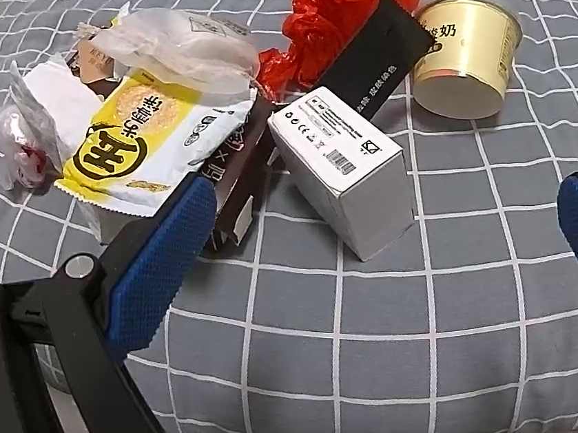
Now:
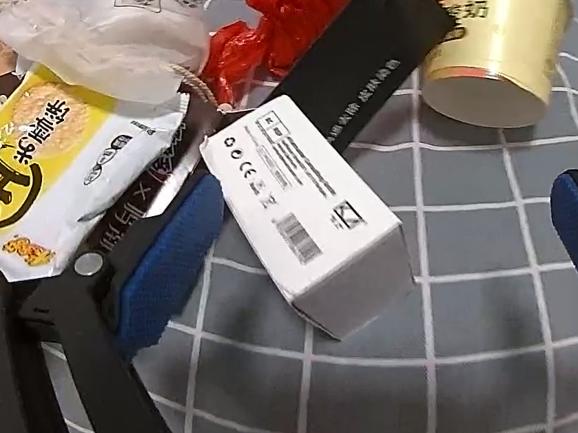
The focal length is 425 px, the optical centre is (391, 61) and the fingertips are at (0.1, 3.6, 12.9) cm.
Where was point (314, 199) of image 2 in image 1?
[349, 140]
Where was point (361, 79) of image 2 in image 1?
[370, 80]
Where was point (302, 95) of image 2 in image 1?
[334, 87]
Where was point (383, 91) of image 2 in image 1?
[386, 88]
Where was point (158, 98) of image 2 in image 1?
[235, 91]
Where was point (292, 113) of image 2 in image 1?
[329, 96]
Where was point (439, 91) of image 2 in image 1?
[425, 91]
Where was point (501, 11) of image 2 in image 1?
[466, 31]
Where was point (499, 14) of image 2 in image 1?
[465, 33]
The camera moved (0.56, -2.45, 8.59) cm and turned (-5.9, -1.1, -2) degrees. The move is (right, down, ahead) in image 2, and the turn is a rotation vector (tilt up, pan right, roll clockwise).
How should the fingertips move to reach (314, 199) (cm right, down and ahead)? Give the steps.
In image 1: (349, 140)
Lens distortion: small
With the camera's turn undone = (349, 140) rotated by (5.9, 1.1, 2) degrees = (356, 94)
Disparity in y = 94 − 199 = -105 px
Pixels from centre = 94 − 61 = 33 px
Depth = (focal length × move down − pixels from centre × move ahead) / disparity = (425 × (-2.45) − 33 × 8.59) / (-105) = (-1041.25 − 283.47) / (-105) = -1324.72 / (-105) = 12.6 cm
Right of the camera ≈ -2.4 cm
Down from the camera ≈ 4.3 cm
From the fingertips = (right, down, depth) − fingertips = (-2.4, 4.3, 12.6) − (0.1, 3.6, 12.9) = (-2.5, 0.7, -0.3) cm
Between the fingers? maybe
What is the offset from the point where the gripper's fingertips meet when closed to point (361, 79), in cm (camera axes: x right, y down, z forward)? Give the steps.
In image 1: (370, 80)
Lens distortion: small
With the camera's turn undone = (370, 80) rotated by (5.9, 1.1, 2) degrees = (378, 36)
Disparity in y = 36 − 79 = -43 px
Pixels from centre = 36 − 61 = -25 px
Depth = (focal length × move down − pixels from centre × move ahead) / disparity = (425 × (-2.45) − (-25) × 8.59) / (-43) = (-1041.25 − (-214.75)) / (-43) = -826.5 / (-43) = 19.2 cm
Right of the camera = (x − centre x) × depth / focal length = (361 − 391) × 19.2 / 425 = -1.4 cm
Down from the camera = (y − centre y) × depth / focal length = (79 − 61) × 19.2 / 425 = 0.8 cm
From the fingertips = (right, down, depth) − fingertips = (-1.4, 0.8, 19.2) − (0.1, 3.6, 12.9) = (-1.5, -2.8, 6.3) cm
Between the fingers? no
